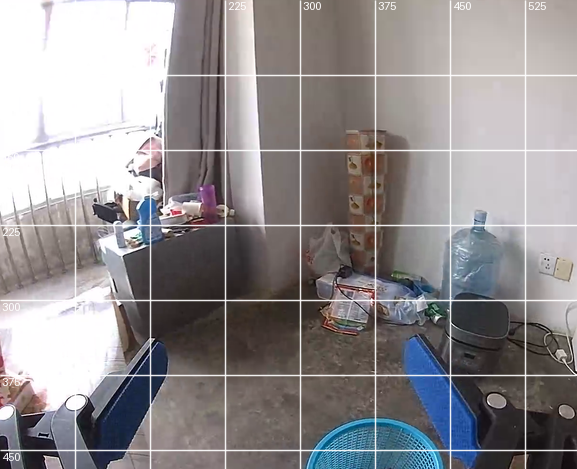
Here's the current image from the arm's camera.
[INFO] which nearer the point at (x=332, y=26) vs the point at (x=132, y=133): The point at (x=332, y=26).
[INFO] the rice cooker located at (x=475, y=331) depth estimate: 76 centimetres.
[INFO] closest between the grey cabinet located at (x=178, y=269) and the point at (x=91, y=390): The point at (x=91, y=390).
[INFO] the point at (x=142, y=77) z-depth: 213 centimetres.
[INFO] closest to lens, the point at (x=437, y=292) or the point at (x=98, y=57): The point at (x=437, y=292).
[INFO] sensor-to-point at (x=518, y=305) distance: 105 centimetres.
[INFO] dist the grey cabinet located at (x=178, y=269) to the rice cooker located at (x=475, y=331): 114 centimetres.
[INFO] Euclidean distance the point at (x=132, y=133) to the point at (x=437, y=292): 246 centimetres.
